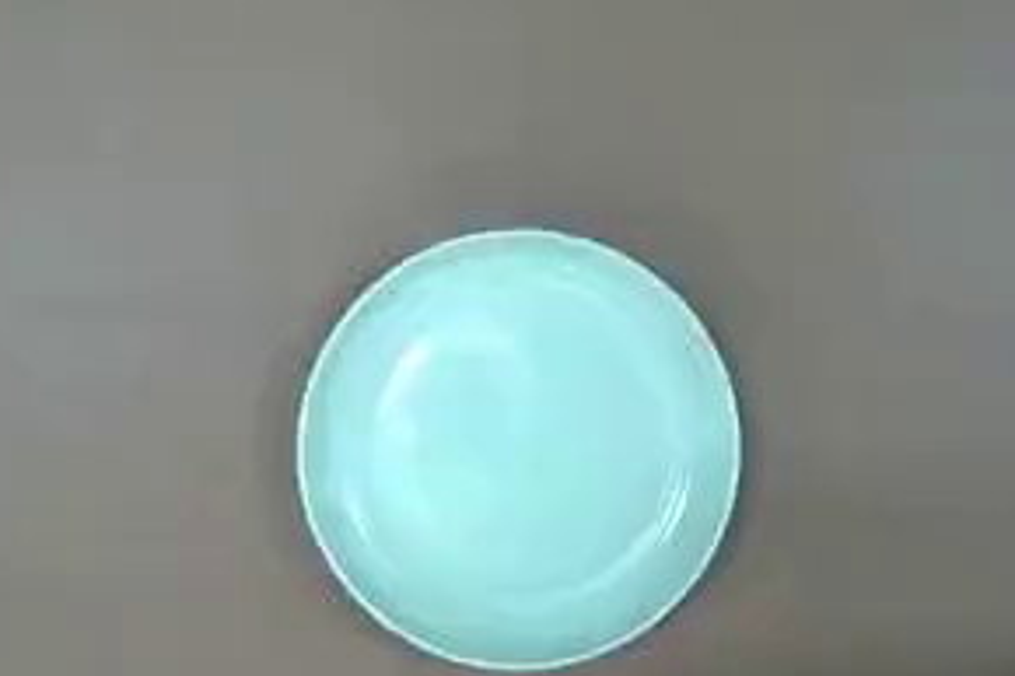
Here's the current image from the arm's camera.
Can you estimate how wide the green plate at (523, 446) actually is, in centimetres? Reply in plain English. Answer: Measured across, the green plate at (523, 446) comes to 20.1 centimetres.
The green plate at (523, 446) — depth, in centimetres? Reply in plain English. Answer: The depth of the green plate at (523, 446) is 63.2 centimetres.
